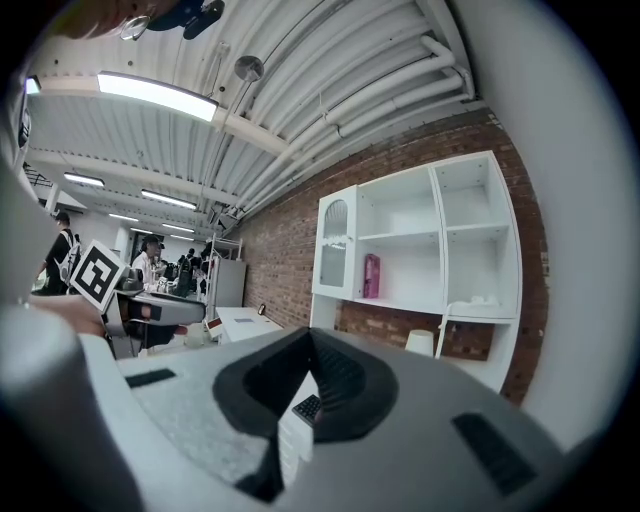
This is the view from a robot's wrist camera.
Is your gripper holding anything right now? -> No, I don't see anything held between the gripper's jaws.
Tell me the distance from the camera to the point at column 266, row 192. Report lengths in cm. Roughly is fine. -> About 204 centimeters
Which lies at the greater depth: the lamp seen at column 420, row 343 or the point at column 210, row 158? -> The point at column 210, row 158
What's the depth to the point at column 223, row 208? Report lengths in cm. Roughly is fine. -> About 323 centimeters
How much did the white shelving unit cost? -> I can't tell from the photo.
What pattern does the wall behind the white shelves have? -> Reddish-brown brickwork.
